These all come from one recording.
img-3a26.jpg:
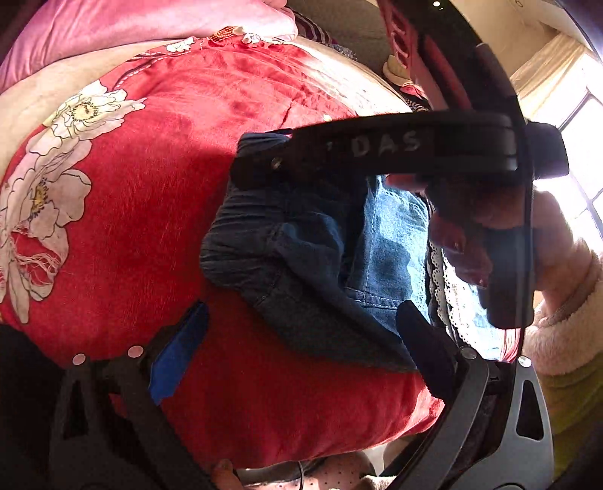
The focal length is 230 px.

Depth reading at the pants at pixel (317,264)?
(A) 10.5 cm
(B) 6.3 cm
A
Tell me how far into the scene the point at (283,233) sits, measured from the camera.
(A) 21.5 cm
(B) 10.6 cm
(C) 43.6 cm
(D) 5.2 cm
B
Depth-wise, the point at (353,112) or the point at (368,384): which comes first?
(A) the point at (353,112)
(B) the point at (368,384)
B
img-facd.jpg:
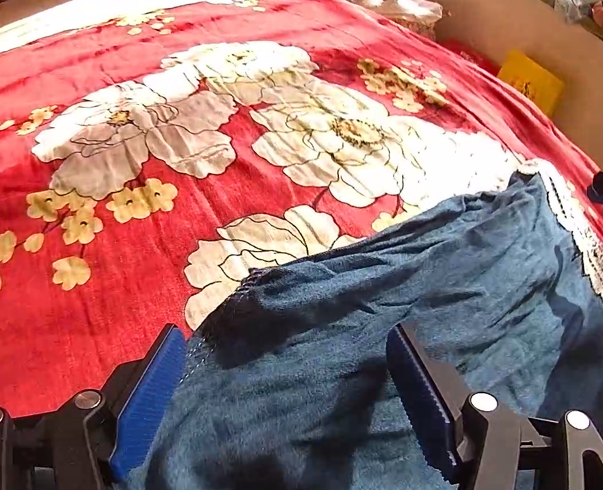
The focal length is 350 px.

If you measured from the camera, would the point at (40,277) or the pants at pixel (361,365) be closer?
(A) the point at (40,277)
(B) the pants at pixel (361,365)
B
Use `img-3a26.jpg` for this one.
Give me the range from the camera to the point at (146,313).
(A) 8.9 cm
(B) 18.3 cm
A
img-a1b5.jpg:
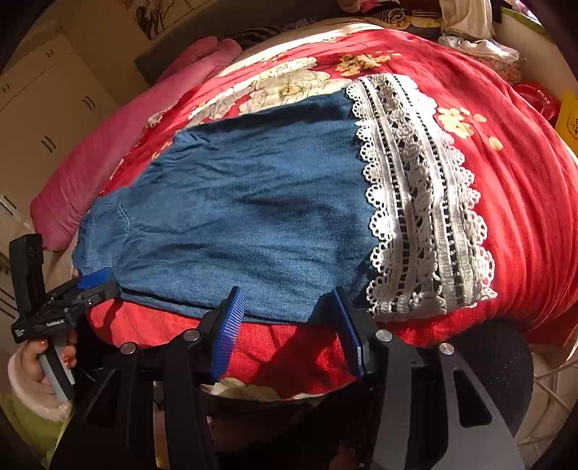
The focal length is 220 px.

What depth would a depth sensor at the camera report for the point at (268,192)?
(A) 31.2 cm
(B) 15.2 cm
B
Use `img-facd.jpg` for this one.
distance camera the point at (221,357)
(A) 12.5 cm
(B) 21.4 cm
A
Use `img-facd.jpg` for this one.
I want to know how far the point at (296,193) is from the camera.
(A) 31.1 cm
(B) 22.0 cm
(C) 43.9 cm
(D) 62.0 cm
B
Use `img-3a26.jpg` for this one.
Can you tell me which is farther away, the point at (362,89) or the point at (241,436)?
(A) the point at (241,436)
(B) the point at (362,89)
B
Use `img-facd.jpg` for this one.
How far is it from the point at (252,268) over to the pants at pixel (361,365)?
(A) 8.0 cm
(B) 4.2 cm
A
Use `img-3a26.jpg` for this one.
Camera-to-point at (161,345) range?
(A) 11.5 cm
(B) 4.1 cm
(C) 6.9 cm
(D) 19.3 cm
C
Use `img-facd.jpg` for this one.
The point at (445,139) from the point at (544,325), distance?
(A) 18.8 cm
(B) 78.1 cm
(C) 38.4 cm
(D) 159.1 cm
A
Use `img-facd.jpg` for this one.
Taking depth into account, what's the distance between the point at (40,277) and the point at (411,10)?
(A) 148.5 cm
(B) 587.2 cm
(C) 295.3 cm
A
